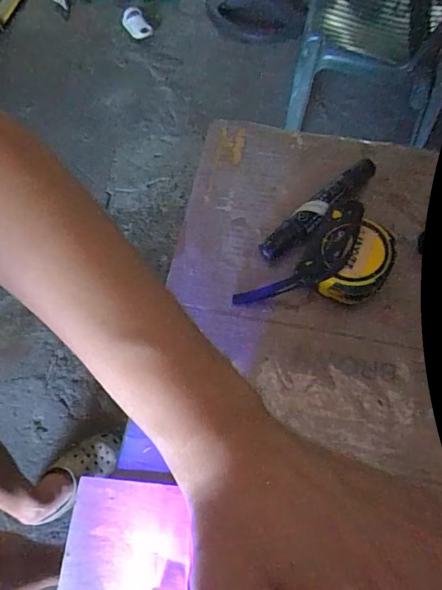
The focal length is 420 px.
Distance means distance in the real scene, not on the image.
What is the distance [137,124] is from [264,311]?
1314 mm

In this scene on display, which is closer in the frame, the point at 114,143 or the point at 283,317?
the point at 283,317

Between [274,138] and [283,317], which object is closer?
[283,317]

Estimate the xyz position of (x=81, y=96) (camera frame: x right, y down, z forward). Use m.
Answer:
(-0.517, -0.734, 1.572)

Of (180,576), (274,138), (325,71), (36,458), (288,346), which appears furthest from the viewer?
(325,71)

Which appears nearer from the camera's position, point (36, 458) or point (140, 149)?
point (36, 458)

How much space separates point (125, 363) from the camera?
7.63 inches

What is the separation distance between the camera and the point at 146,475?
0.972 feet

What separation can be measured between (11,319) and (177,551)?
1.044 metres

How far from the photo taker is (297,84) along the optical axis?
3.740 ft

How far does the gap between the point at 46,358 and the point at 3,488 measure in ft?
1.319

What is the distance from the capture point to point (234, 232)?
384mm

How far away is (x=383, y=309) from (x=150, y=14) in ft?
6.024

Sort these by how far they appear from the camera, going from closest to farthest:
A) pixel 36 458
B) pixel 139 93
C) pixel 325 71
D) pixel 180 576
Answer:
pixel 180 576
pixel 36 458
pixel 325 71
pixel 139 93

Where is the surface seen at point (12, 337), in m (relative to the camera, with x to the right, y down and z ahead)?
(-0.560, 0.113, 1.143)

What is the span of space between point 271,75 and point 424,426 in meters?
1.577

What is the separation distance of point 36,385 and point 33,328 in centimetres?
16.1

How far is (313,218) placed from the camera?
35.9 centimetres

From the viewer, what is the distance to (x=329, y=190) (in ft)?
1.217

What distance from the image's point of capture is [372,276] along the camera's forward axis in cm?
32.0

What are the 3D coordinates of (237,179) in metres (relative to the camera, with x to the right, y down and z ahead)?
(0.015, -0.111, 0.409)

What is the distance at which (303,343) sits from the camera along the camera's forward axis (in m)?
0.342

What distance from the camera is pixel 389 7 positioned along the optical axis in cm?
112.4
